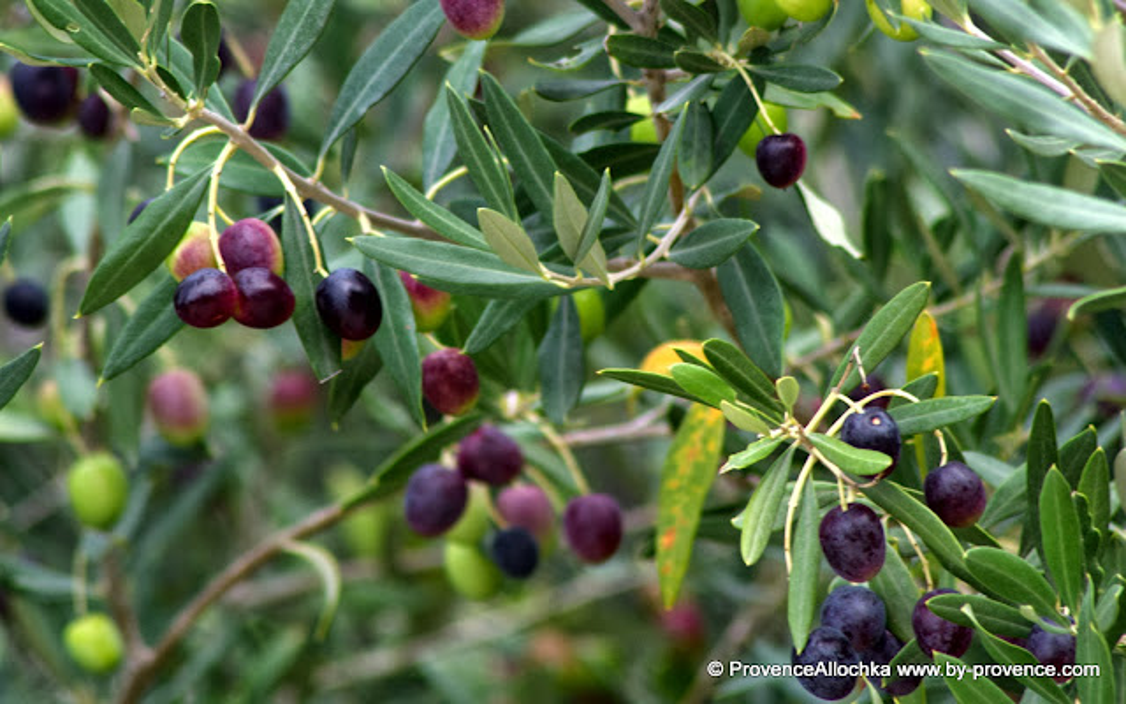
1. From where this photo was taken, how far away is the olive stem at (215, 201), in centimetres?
About 47.4 cm.
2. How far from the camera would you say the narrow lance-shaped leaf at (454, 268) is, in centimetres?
About 47.4 cm.
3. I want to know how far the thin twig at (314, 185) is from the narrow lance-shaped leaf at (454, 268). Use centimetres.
About 5.0 cm.
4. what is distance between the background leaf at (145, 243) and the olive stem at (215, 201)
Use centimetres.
About 2.1 cm.
